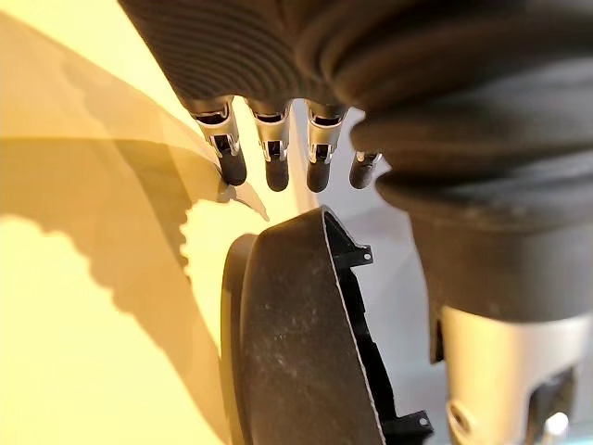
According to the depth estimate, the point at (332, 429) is ten centimetres from the camera.
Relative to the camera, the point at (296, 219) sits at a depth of thirteen centimetres.
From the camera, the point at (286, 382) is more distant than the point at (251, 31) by four centimetres.
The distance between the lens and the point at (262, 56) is seven centimetres.
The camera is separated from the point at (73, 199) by eight centimetres.
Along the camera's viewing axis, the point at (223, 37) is six centimetres out.
